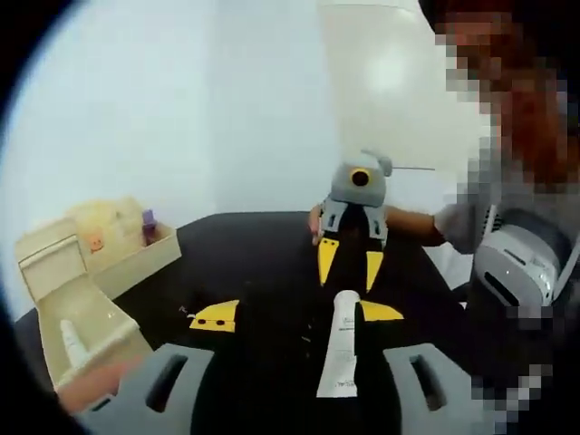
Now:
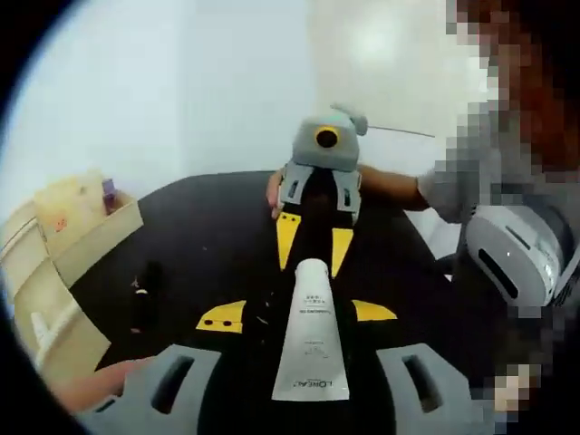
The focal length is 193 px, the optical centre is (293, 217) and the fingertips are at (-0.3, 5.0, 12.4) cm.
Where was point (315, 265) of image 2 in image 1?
[350, 295]
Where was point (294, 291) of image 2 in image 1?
[333, 315]
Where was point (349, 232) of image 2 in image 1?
[380, 254]
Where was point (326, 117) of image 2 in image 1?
[359, 160]
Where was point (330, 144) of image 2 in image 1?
[362, 183]
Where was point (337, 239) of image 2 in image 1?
[370, 260]
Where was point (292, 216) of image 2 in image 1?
[331, 241]
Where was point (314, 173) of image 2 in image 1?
[347, 208]
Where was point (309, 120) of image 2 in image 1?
[346, 163]
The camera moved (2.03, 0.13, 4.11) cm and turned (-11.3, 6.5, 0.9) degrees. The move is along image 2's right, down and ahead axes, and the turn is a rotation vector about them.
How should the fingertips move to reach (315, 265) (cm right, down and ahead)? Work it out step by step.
Same point in image 1: (350, 295)
Lens distortion: too large to triangulate
Estimated depth: about 15.4 cm
Right of the camera: about 1.8 cm
Down from the camera: about 4.0 cm
Offset = (right, down, depth) - fingertips = (1.8, 4.0, 15.4) - (-0.3, 5.0, 12.4) = (2.1, -1.0, 3.0) cm
Would the fingertips close on that exact spot? no
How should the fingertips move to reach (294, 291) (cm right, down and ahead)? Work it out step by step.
Same point in image 1: (333, 315)
Lens distortion: too large to triangulate
Estimated depth: about 13.4 cm
Right of the camera: about 0.1 cm
Down from the camera: about 5.4 cm
Offset = (right, down, depth) - fingertips = (0.1, 5.4, 13.4) - (-0.3, 5.0, 12.4) = (0.4, 0.4, 1.0) cm
Would the fingertips close on that exact spot? maybe
